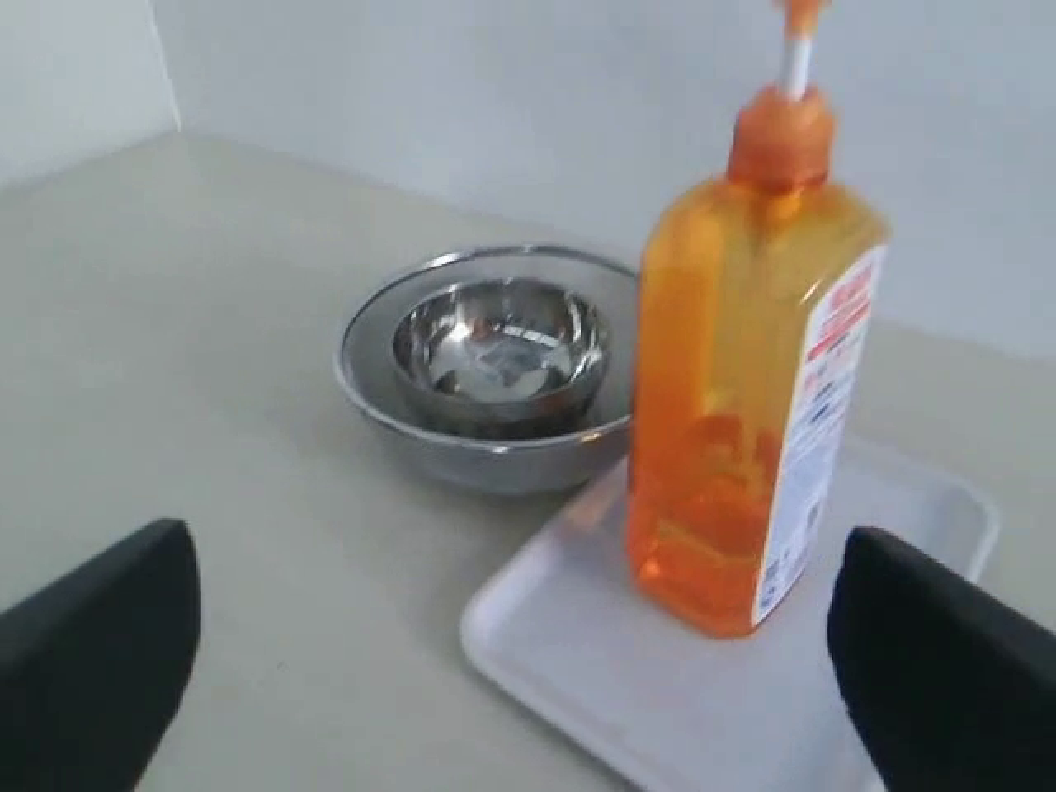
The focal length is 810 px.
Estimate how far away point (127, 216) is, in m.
0.852
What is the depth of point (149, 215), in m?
0.853
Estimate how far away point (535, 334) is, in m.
0.549
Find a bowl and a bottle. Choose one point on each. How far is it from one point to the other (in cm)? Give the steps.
Bowl: at (500, 358), depth: about 54.0 cm
Bottle: at (761, 264), depth: about 29.0 cm
Difference in the image plane: about 10.6 cm
Depth difference = 54.0 - 29.0 = 25.0 cm
Total distance = sqrt(difference in the image plane^2 + depth difference^2) = sqrt(10.6^2 + 25.0^2) = 27.2 cm
